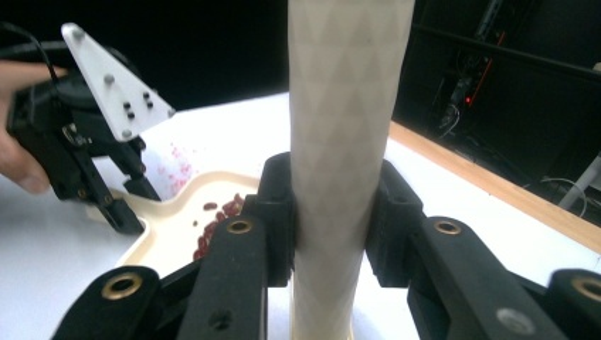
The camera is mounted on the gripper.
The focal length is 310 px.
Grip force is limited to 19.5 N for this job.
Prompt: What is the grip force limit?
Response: 19.5 N

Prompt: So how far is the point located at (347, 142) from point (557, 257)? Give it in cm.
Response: The 3D distance between the point located at (347, 142) and point (557, 257) comes to 37.2 cm.

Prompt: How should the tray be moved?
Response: Keep it level and move it slowly so the small loose pieces don't spill.

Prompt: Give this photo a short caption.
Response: Gripper holding a pale patterned object

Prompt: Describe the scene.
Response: Black gripper jaws hold a pale, tapered object with a faint geometric pattern, upright in front of the camera. Behind it, a cream tray with small dark red pieces sits on a white table. At the left, part of a hand is next to another black gripper-like device with a white plate.

